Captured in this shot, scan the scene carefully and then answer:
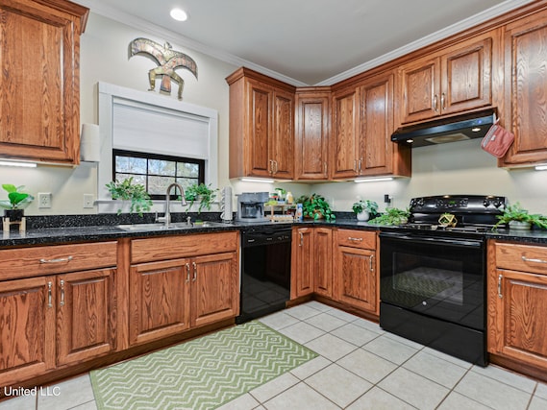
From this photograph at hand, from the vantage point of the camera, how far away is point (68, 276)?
1.82 meters

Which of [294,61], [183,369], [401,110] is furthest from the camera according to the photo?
[294,61]

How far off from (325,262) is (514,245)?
1668mm

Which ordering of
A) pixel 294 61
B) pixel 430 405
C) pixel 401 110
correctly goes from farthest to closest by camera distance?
pixel 294 61 → pixel 401 110 → pixel 430 405

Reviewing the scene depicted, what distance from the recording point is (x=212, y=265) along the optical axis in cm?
245

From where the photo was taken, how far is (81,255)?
186cm

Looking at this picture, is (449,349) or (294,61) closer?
(449,349)

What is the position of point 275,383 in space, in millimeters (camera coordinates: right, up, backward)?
(16, -1115, -1793)

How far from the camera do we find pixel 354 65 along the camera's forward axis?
11.2ft

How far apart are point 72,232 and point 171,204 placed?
0.97 metres

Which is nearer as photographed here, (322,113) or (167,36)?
(167,36)

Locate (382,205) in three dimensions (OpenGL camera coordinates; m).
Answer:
(1.27, 0.00, -3.30)

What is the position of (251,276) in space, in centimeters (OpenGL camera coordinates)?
(-20, -66, -269)

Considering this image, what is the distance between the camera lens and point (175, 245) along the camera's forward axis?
225 centimetres

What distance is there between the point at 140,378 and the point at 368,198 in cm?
282

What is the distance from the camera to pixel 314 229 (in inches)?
125

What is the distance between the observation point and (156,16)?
2.57 meters

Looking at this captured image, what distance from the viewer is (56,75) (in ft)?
6.63

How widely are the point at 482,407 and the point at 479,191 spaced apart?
1757 mm

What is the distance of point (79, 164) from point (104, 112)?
1.76 ft

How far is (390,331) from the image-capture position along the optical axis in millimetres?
2475

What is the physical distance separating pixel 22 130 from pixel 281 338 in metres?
2.36
